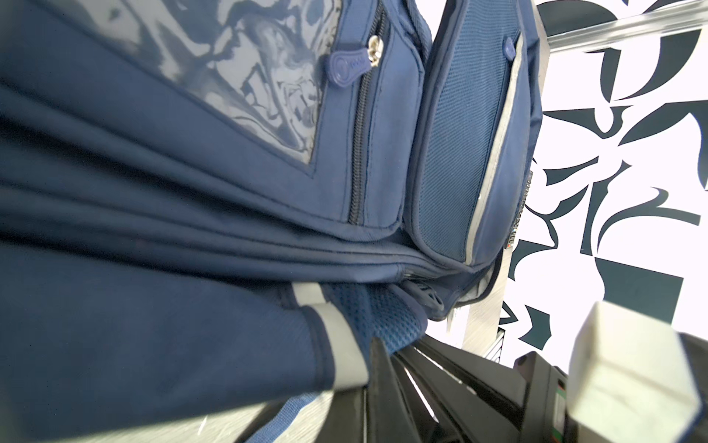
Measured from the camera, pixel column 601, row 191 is 588 millimetres away.
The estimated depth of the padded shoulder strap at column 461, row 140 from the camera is 182 millimetres.
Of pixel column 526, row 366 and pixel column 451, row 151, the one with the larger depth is pixel column 451, row 151.
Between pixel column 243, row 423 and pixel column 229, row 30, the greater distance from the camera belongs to pixel column 243, row 423.
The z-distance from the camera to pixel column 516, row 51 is 229 millimetres.
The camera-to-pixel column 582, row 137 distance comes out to 612 millimetres.
